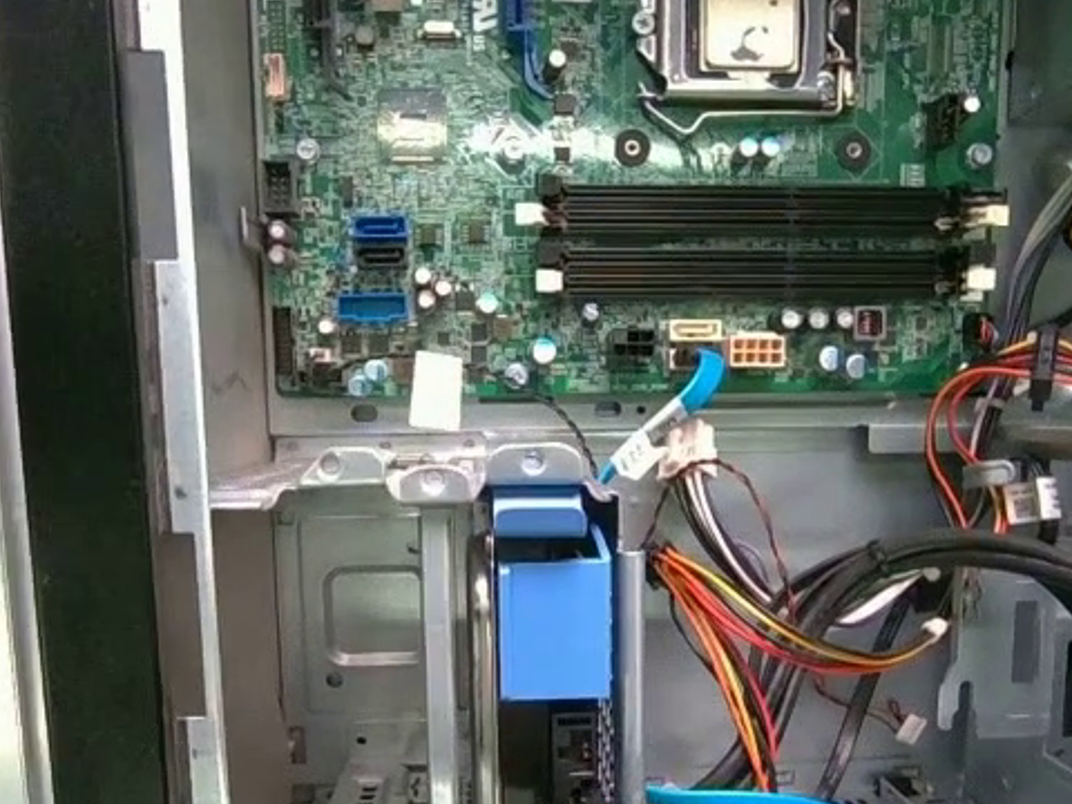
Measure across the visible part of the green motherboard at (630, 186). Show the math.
True size ≈ 24.6 cm
Edge pixels: (262, 186), (992, 186)
Apparent size = 992 - 262 = 730 px
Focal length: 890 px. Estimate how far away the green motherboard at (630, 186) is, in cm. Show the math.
Depth = focal length * true size / apparent size = 890 * 24.6 / 730 = 30.0 cm
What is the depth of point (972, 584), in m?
0.27
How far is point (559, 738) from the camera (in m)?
0.17
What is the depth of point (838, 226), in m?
0.29
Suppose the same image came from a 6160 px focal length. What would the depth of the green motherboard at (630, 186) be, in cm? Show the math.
Depth = focal length * true size / apparent size = 6160 * 24.6 / 730 = 207.6 cm
